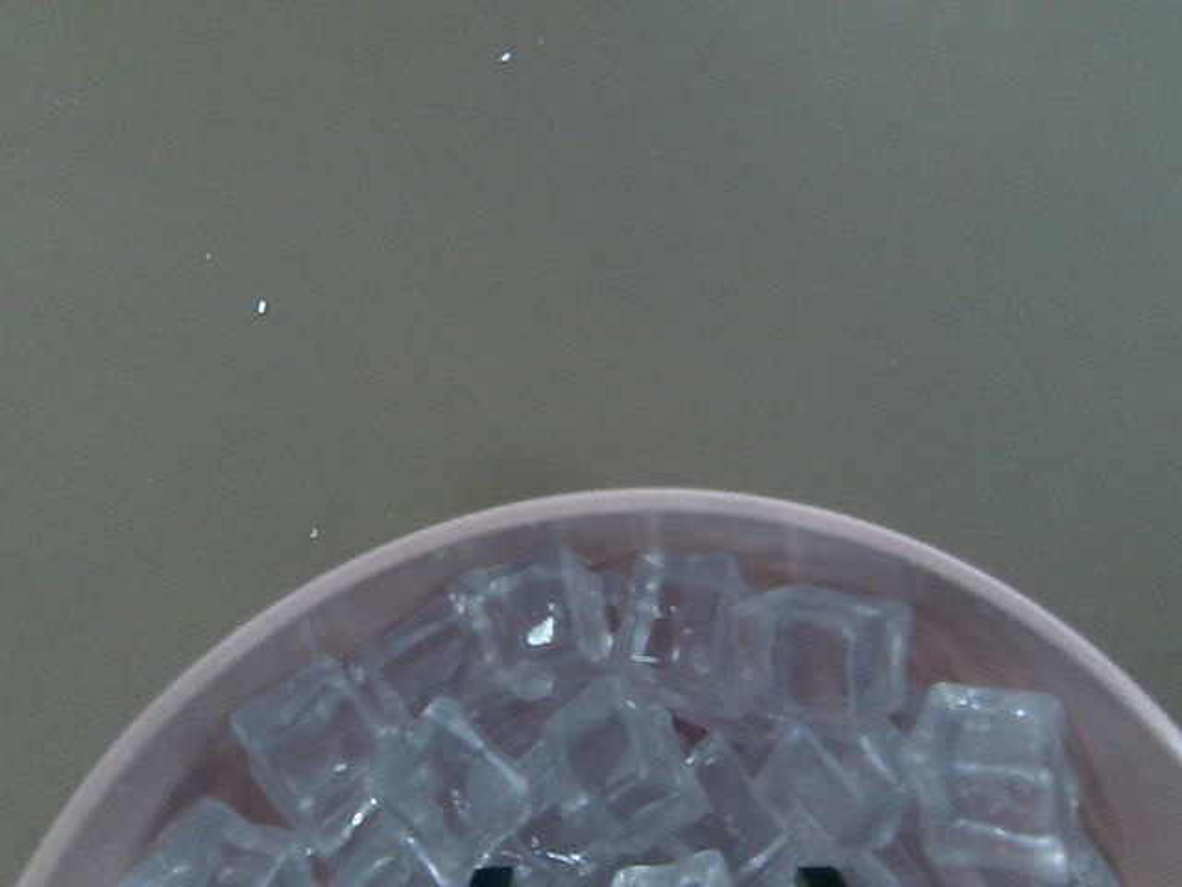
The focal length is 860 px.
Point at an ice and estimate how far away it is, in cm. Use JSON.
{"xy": [309, 730], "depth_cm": 14.3}
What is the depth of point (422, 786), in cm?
14.8
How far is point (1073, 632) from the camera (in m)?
0.224
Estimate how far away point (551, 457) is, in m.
0.224
